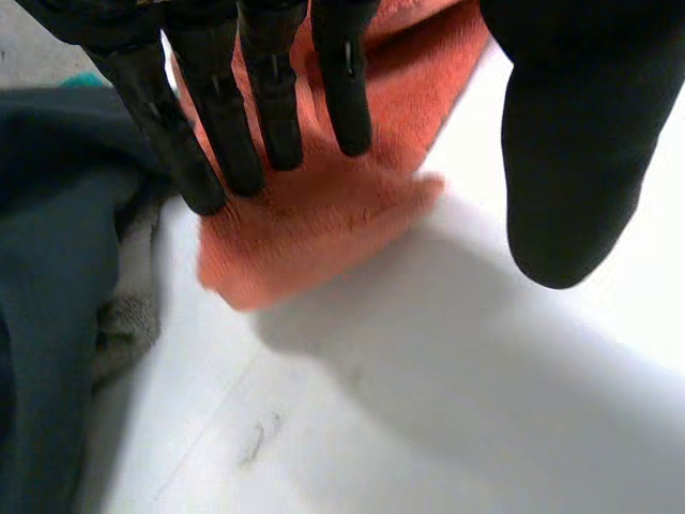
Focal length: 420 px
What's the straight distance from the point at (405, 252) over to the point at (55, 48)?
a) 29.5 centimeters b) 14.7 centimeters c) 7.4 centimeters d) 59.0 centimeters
d
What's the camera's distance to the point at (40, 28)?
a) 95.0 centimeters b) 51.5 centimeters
b
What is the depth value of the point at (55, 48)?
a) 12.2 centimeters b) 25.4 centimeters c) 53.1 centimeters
c
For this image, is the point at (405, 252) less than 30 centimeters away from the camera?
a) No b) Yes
b
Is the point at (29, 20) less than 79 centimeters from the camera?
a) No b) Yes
b
